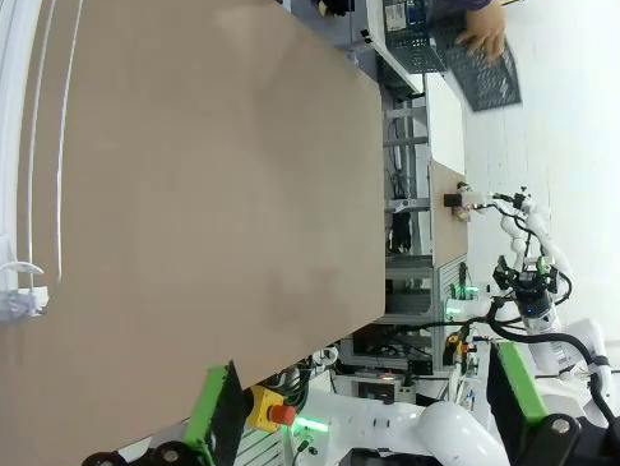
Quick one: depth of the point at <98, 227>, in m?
0.415
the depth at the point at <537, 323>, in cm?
97.7
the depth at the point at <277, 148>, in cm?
71.1
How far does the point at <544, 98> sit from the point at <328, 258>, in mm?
4340
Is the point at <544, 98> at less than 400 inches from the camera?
yep
